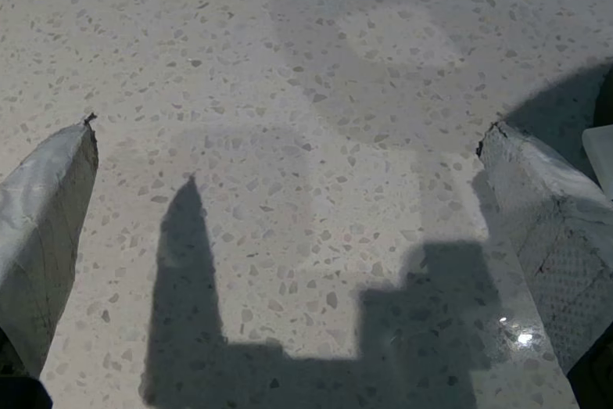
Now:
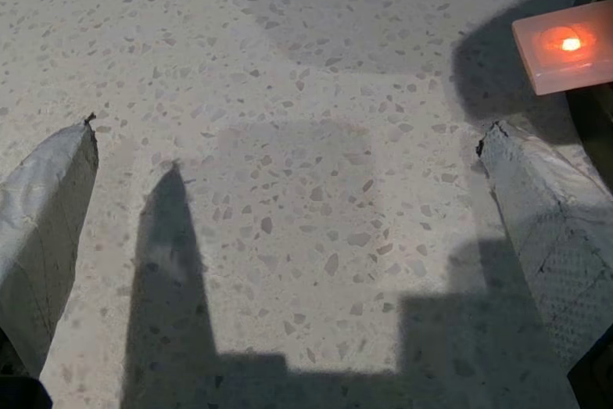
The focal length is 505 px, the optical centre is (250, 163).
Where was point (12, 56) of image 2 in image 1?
[55, 118]
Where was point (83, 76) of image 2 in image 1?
[132, 142]
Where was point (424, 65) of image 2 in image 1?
[467, 144]
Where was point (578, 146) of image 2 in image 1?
hidden
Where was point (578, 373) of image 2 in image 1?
on the gripper
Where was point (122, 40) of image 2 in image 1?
[169, 106]
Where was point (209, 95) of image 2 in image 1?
[263, 168]
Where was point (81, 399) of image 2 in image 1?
out of view
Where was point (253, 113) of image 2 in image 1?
[309, 188]
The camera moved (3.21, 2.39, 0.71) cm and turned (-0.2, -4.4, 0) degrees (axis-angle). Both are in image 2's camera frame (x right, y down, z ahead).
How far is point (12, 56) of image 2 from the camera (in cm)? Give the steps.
Same point in image 1: (55, 118)
Lens distortion: small
Corrected for the turn = (55, 118) rotated by (0.2, 4.4, 0) degrees = (98, 117)
Parallax in x = 98 - 12 = 86 px
Pixels from centre = 98 - 250 = -152 px
Depth = (focal length · move right - pixels from centre · move ahead) / parallax = (505 · 3.21 - (-152) · 0.71) / 86 = (1621.05 - (-107.92)) / 86 = 1728.97 / 86 = 20.1 cm
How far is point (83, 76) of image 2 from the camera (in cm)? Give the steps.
Same point in image 1: (132, 142)
Lens distortion: small
Corrected for the turn = (132, 142) rotated by (0.2, 4.4, 0) degrees = (172, 141)
Parallax in x = 172 - 83 = 89 px
Pixels from centre = 172 - 250 = -78 px
Depth = (focal length · move right - pixels from centre · move ahead) / parallax = (505 · 3.21 - (-78) · 0.71) / 89 = (1621.05 - (-55.38)) / 89 = 1676.43 / 89 = 18.8 cm
